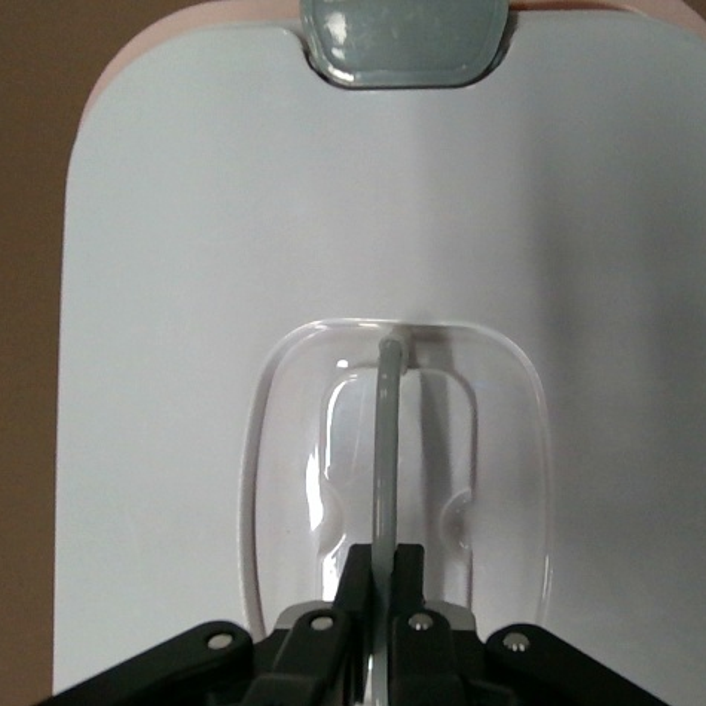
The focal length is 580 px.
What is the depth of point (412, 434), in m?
0.176
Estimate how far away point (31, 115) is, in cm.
32.9
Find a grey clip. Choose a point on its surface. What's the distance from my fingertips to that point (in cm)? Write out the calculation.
Where the fingertips would meet: at (384, 580), depth ≈ 16.4 cm
Grey clip: at (367, 43), depth ≈ 17.4 cm
Ahead = object depth − fingertip depth = 17.4 − 16.4 = 1.0 cm
Right of the fingertips ≈ -0.6 cm
Down from the fingertips ≈ -15.9 cm
Distance = √(ahead² + right² + down²) = √(1.0² + (-0.6)² + (-15.9)²) = 15.9 cm
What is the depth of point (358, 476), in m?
0.179
